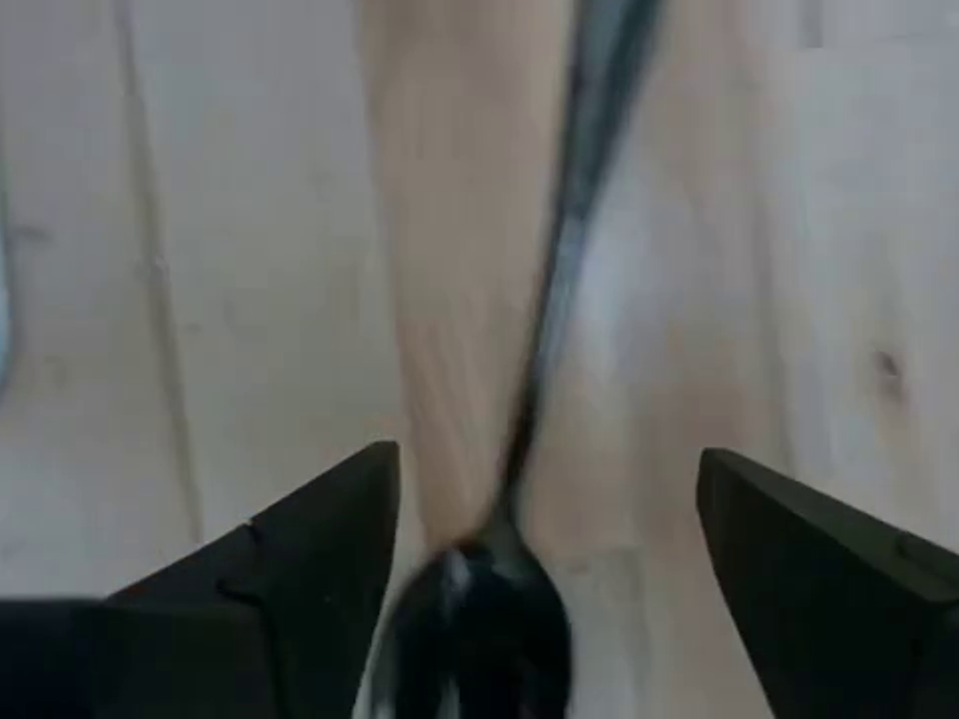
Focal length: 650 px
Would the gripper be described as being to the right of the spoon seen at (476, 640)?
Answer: Yes.
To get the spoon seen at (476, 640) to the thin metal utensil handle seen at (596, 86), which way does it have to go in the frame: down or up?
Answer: Up.
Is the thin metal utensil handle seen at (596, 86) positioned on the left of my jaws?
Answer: No.
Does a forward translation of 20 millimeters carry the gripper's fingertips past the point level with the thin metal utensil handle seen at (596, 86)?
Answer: No.
